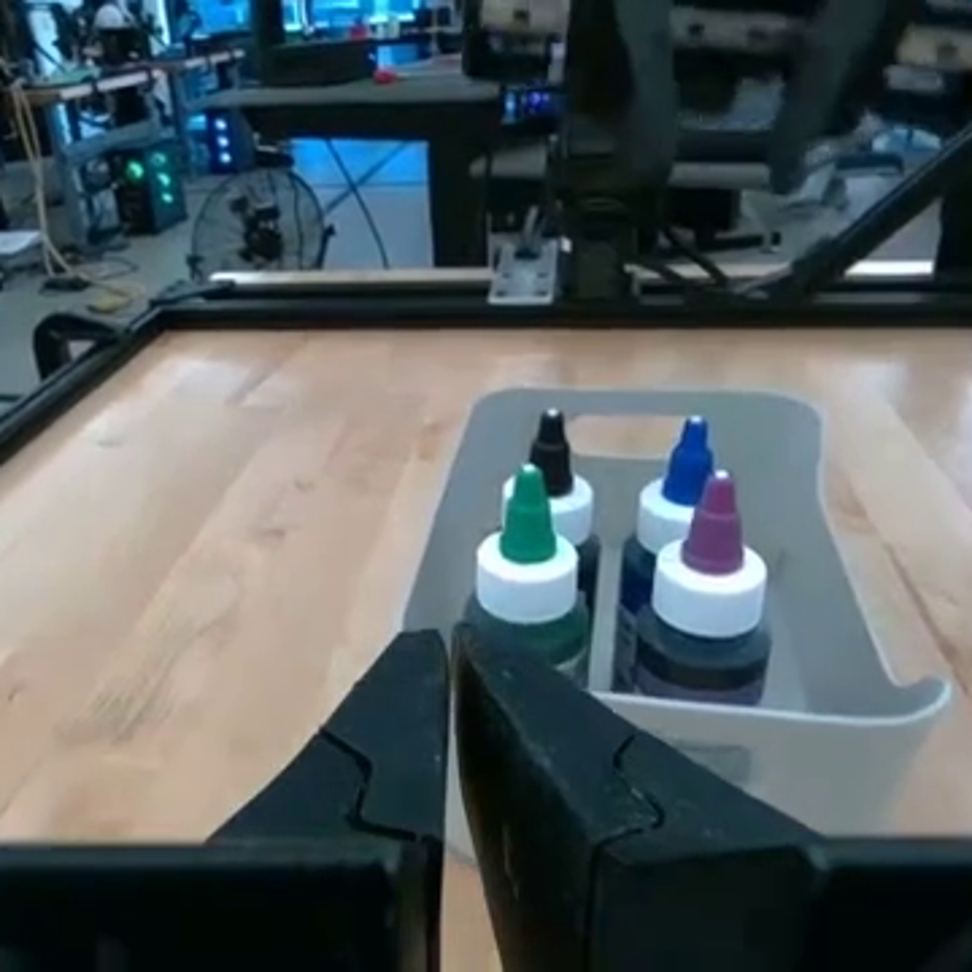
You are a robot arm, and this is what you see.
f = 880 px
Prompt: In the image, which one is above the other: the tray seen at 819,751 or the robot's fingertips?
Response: the robot's fingertips

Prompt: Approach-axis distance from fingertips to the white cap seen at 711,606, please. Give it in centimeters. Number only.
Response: 10.7

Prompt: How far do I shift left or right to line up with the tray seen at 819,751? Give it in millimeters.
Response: right by 99

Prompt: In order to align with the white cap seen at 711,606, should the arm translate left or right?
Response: right

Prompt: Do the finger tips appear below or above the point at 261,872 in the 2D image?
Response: above

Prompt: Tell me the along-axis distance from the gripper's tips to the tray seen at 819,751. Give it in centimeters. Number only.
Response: 7.7

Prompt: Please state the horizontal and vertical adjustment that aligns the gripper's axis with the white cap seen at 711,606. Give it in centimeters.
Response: right by 8.1, down by 4.9

